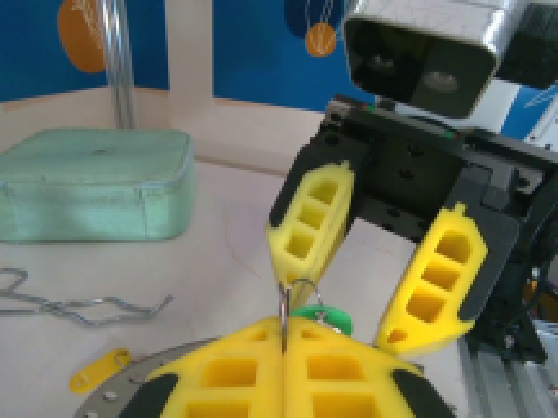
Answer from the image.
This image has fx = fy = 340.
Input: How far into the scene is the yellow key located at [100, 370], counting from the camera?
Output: 28.9 cm
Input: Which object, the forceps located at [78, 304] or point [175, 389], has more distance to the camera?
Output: the forceps located at [78, 304]
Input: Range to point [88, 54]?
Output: 72.8 cm
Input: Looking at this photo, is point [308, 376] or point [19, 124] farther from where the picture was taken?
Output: point [19, 124]
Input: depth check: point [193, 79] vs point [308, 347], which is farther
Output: point [193, 79]
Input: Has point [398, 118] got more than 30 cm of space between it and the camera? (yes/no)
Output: no
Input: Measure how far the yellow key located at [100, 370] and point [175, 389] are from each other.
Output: 28.5 cm
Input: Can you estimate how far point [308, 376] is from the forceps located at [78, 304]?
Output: 36.6 cm
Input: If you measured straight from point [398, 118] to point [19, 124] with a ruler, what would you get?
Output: 71.4 cm
